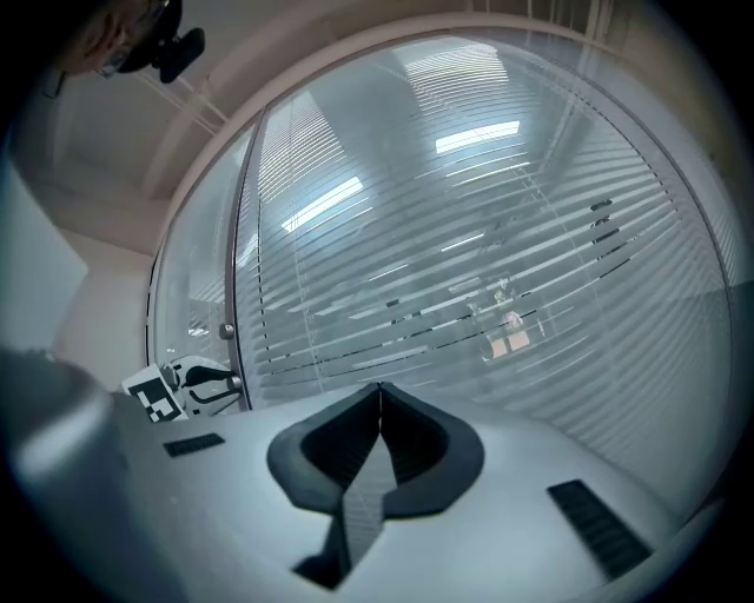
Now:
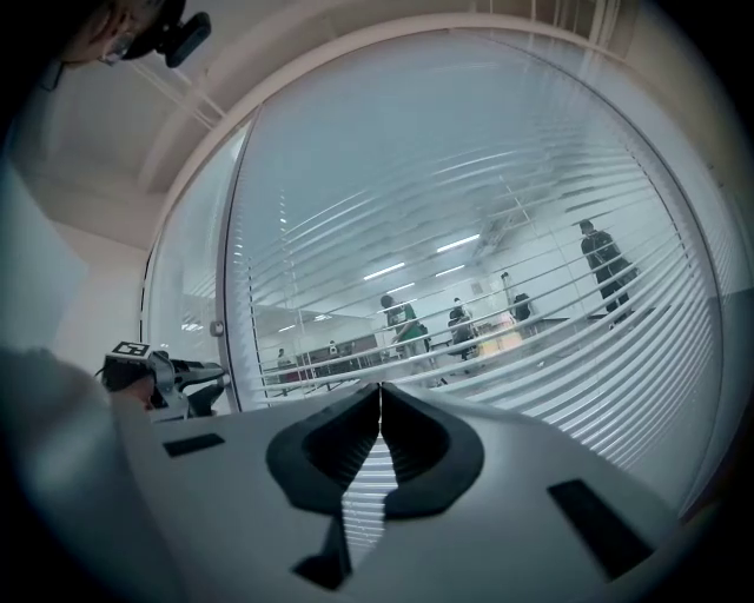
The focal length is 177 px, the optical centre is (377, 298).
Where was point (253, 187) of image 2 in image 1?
[261, 189]
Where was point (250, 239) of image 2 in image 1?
[259, 242]
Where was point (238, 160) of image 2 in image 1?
[244, 163]
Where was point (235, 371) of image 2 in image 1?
[245, 374]
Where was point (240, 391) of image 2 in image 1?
[252, 394]
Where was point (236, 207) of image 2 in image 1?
[243, 210]
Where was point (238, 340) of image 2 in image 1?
[249, 343]
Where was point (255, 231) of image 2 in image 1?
[264, 231]
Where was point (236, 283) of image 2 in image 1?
[245, 285]
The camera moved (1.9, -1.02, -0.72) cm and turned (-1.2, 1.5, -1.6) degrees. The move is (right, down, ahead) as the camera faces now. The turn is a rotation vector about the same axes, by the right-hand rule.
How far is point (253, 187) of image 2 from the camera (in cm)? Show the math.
Match in image 1: (261, 189)
Lens distortion: too large to triangulate
Depth by eye ~ 35.2 cm
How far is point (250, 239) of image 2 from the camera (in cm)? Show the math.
Match in image 1: (259, 242)
Lens distortion: too large to triangulate
Depth by eye ~ 32.3 cm
